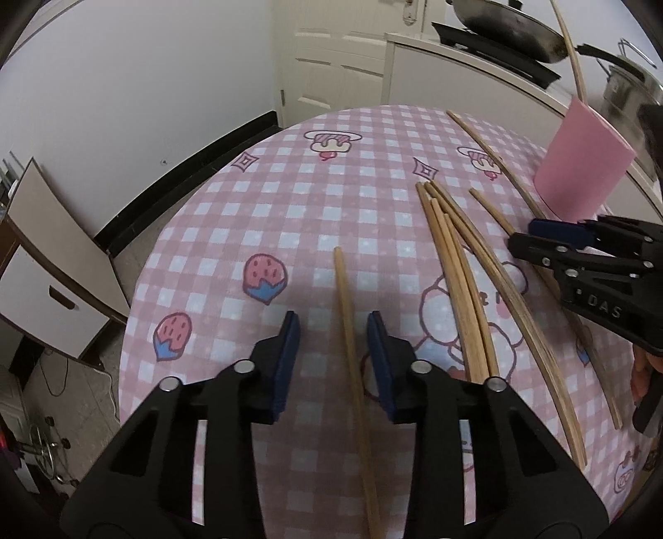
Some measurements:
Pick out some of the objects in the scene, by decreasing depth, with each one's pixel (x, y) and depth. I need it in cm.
white cabinet: [420, 71]; 39.1 cm
wooden chopstick: [533, 206]; 17.7 cm
wooden chopstick: [472, 347]; 11.5 cm
wooden chopstick: [492, 362]; 10.9 cm

